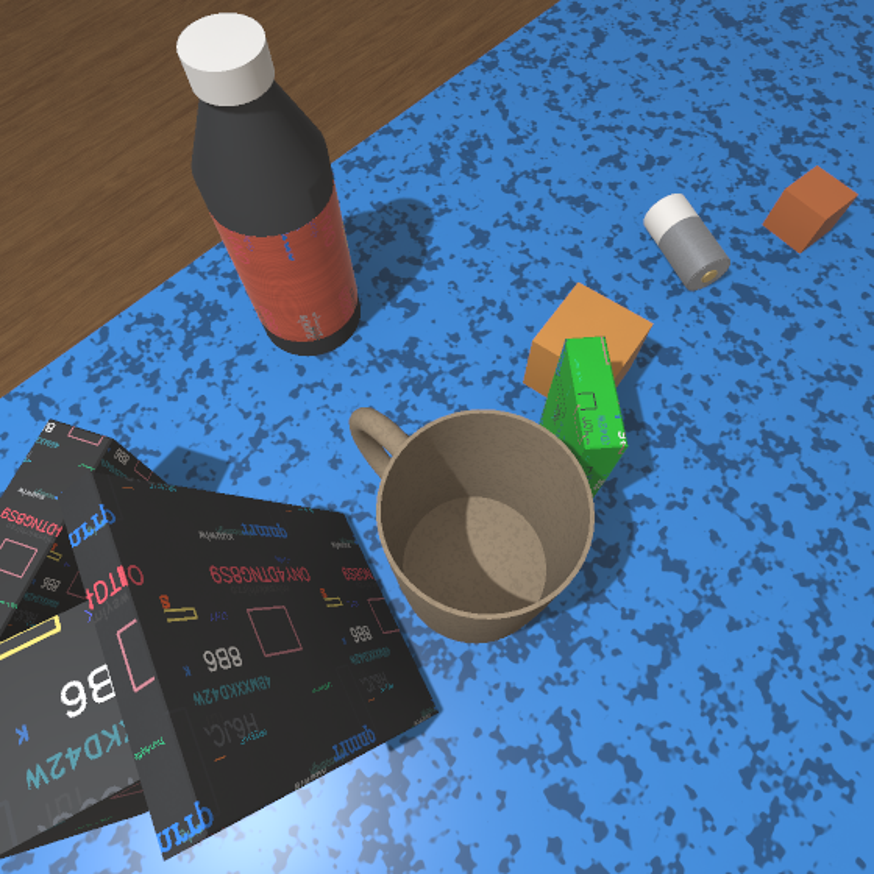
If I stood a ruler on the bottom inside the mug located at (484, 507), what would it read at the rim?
0.09 metres

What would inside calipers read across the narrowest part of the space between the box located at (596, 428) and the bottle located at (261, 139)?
0.11 metres

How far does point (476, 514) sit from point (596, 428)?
0.09 metres

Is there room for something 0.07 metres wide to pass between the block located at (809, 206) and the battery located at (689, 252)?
no

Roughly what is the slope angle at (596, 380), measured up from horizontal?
0°

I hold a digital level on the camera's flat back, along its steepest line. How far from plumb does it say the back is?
66°

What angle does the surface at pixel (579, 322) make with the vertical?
90°

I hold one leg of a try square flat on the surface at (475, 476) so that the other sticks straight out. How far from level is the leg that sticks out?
2°

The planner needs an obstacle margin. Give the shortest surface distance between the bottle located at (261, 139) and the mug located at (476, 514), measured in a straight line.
0.07 metres

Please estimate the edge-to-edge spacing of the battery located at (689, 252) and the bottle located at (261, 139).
0.17 metres

